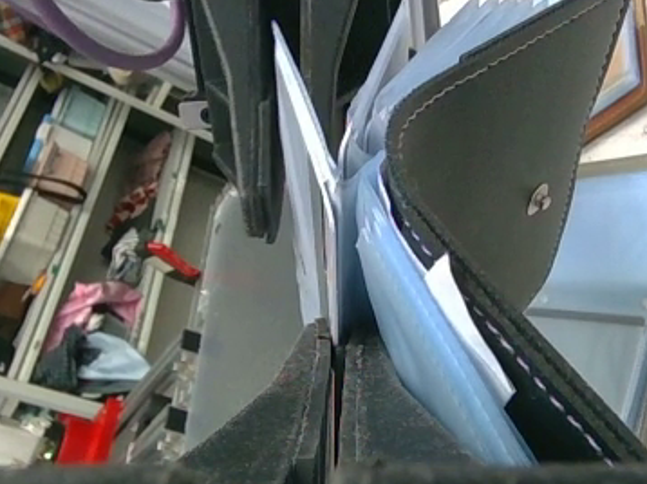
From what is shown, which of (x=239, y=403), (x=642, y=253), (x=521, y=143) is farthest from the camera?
(x=239, y=403)

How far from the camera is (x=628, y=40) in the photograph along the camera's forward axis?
0.391m

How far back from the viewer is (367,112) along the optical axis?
0.424 ft

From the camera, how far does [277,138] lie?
0.188m

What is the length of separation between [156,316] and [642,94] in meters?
2.241

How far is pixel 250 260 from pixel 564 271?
0.593 m

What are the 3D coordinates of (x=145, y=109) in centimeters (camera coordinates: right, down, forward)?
(-71.7, -53.9, 293.7)

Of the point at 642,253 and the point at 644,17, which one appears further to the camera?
the point at 644,17

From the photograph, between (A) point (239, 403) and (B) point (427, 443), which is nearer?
(B) point (427, 443)

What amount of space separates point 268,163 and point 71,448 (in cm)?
104.8

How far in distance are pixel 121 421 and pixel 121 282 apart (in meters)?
1.468

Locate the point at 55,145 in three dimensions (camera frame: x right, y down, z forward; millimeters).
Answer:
(-961, -348, 2623)

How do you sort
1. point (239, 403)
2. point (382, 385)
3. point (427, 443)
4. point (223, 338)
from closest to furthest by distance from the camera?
1. point (427, 443)
2. point (382, 385)
3. point (239, 403)
4. point (223, 338)

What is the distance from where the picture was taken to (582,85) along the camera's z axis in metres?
0.154

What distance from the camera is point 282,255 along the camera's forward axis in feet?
2.672

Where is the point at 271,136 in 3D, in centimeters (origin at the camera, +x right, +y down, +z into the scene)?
(-1.3, -2.7, 18.5)

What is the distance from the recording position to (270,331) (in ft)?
2.514

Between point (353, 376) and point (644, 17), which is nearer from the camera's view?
point (353, 376)

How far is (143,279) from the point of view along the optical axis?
2.592m

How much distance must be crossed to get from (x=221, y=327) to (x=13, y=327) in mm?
1714

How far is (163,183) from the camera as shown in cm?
298.4

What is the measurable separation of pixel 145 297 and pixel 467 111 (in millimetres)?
2444

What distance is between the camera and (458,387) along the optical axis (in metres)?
0.087
